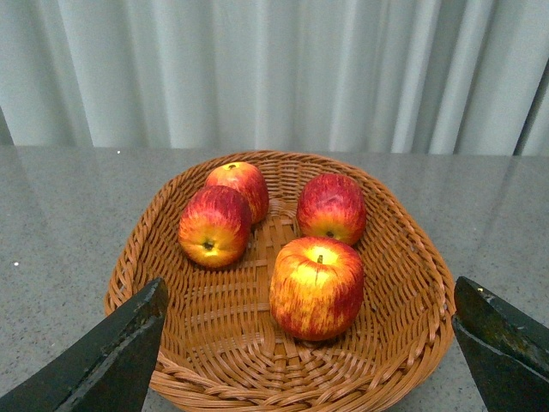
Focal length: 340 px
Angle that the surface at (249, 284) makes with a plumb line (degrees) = 88
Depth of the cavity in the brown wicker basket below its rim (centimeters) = 5.8
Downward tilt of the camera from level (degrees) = 29
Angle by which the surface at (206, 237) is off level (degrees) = 89
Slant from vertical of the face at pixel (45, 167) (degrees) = 90
